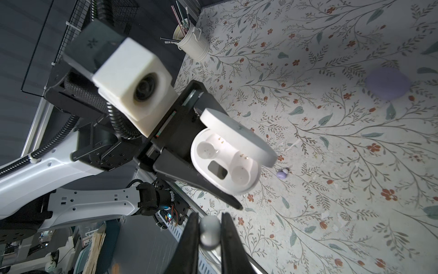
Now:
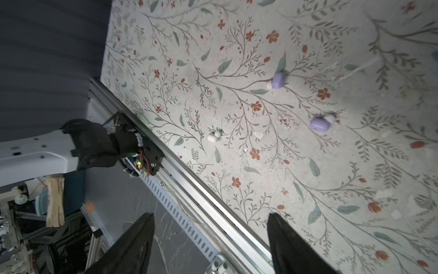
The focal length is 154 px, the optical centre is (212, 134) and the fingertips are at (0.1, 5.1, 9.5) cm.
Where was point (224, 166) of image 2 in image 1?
[232, 209]
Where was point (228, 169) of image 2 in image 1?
[235, 212]
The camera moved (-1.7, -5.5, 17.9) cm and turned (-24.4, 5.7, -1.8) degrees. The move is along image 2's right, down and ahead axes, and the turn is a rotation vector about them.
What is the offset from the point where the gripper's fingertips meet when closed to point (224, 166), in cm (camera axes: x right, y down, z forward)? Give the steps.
In image 1: (232, 209)
Lens distortion: small, but non-square pixels can throw off triangulation
Depth by eye ≈ 29.2 cm
Right of the camera ≈ 2.3 cm
Down from the camera ≈ 5.6 cm
Offset = (right, down, depth) - fingertips = (2.3, 5.6, 29.2) - (0.1, 5.1, 9.5) = (2.2, 0.5, 19.7) cm
Would closing now pinch that exact spot? no
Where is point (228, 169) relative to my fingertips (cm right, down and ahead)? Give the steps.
In image 1: (235, 212)
Lens distortion: small, but non-square pixels can throw off triangulation
Depth by eye ≈ 28.7 cm
Right of the camera ≈ 3.1 cm
Down from the camera ≈ 6.1 cm
Offset = (right, down, depth) - fingertips = (3.1, 6.1, 28.7) - (0.1, 5.1, 9.5) = (3.0, 1.0, 19.2) cm
Would closing now pinch that exact spot? no
